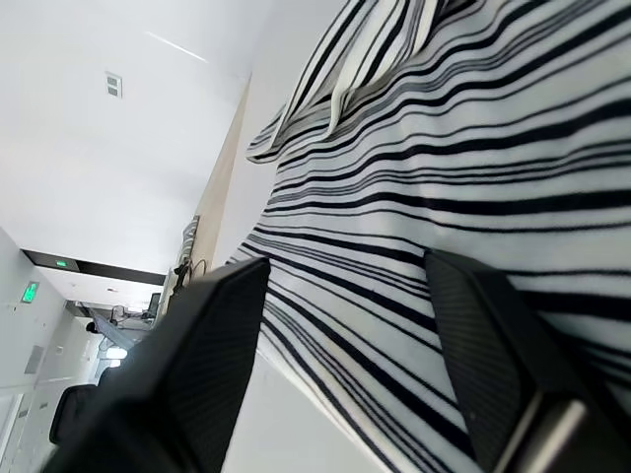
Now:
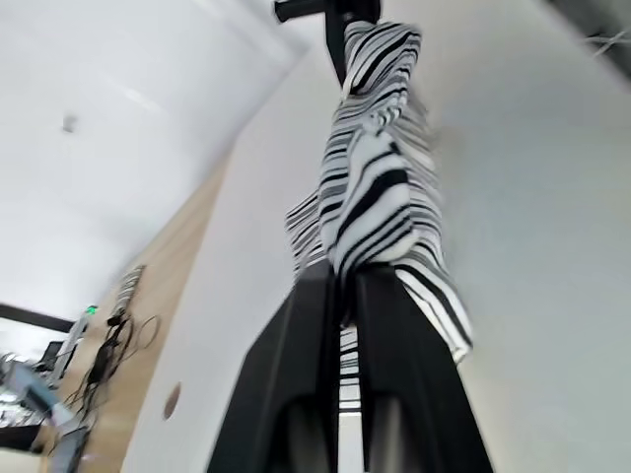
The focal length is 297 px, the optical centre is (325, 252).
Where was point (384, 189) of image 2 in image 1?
moved
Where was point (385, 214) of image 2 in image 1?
moved
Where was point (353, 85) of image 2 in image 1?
moved
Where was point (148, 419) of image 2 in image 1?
hidden
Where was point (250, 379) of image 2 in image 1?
on the gripper
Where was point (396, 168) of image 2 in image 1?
moved
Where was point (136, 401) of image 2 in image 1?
hidden
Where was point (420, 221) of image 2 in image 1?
moved
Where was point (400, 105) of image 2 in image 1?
moved
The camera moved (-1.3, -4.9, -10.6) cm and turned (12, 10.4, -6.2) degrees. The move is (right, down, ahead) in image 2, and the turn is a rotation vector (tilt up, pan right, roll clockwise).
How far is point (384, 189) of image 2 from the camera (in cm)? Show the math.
In image 1: it moved, so can't triangulate
Estimated depth ≈ 8.9 cm
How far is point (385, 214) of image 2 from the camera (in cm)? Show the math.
In image 1: it moved, so can't triangulate
Estimated depth ≈ 8.6 cm
